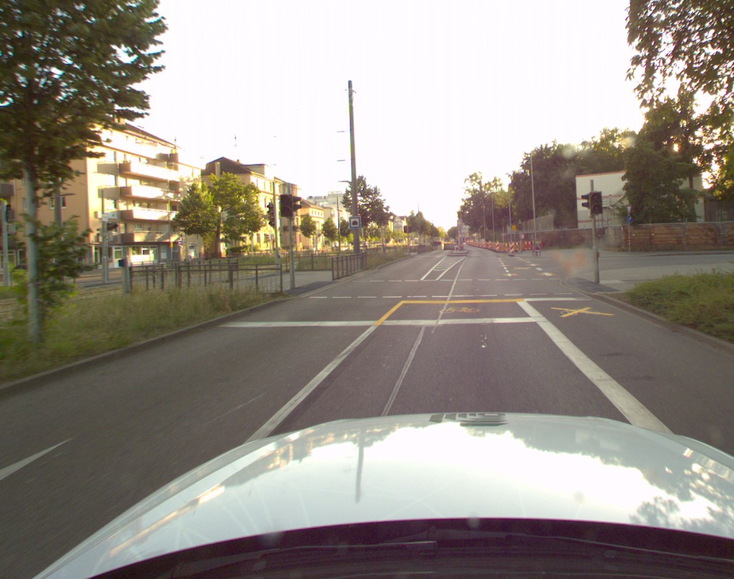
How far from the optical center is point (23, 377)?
603 cm

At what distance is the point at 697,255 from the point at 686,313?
82.2 feet

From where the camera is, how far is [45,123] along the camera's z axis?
287 inches

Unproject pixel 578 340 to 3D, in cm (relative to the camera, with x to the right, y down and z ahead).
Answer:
(312, 77, 644)

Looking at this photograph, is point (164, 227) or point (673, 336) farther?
point (164, 227)

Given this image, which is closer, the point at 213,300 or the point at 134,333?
the point at 134,333

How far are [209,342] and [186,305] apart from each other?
312 cm

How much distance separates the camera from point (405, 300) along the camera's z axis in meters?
12.1

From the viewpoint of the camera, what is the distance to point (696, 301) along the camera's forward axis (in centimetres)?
677

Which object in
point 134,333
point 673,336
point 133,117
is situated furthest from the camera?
point 134,333

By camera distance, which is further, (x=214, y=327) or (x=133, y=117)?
(x=214, y=327)

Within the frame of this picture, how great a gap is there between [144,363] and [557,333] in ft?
19.0

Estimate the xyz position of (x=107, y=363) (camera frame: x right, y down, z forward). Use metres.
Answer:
(-3.22, 0.89, 6.93)

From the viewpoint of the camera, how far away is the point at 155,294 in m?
11.7

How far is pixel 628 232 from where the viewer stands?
34051mm

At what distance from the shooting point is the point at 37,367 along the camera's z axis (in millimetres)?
6454

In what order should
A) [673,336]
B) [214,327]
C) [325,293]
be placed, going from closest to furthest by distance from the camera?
[673,336] → [214,327] → [325,293]

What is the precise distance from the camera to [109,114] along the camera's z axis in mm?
7578

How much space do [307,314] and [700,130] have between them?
62.8 metres

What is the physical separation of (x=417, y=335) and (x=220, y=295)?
5.68 metres

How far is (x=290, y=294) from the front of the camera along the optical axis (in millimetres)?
14012

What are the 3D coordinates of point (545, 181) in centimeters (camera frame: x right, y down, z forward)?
(2689, -1581, 6481)

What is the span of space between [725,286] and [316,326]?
7914 mm
